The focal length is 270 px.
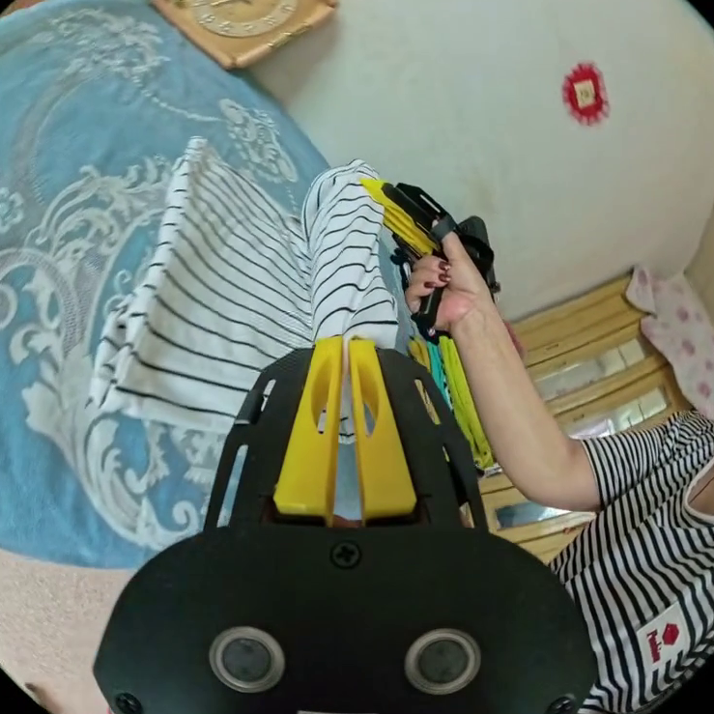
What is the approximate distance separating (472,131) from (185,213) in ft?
3.474

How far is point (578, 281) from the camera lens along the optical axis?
1.566 meters

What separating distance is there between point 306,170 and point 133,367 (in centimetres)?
69.0

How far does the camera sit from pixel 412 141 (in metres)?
0.782

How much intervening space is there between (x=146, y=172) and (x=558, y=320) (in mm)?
2335

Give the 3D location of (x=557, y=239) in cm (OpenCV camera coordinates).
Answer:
(116.2, -66.3, 122.5)

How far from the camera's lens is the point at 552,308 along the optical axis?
1792 millimetres

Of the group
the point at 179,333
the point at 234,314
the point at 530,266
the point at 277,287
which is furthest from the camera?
the point at 530,266

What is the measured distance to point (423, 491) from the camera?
0.216 feet

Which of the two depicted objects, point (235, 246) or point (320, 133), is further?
point (320, 133)

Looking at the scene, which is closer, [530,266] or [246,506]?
[246,506]

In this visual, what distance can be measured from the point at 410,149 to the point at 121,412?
1.098 metres

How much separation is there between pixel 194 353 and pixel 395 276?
101.3cm

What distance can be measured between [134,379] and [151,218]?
172mm

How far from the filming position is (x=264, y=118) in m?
0.492

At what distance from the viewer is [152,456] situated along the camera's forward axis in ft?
0.494

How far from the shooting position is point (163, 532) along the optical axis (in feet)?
0.449

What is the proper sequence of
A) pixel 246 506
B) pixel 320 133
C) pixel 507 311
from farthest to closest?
pixel 507 311
pixel 320 133
pixel 246 506

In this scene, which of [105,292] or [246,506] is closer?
[246,506]

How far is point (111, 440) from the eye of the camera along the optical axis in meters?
0.129

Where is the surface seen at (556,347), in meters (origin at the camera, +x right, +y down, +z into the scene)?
(1.461, -0.063, 1.678)

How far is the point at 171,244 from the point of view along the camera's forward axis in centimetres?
18.8

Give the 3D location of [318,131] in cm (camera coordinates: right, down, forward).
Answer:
(-12.1, -75.3, 71.7)
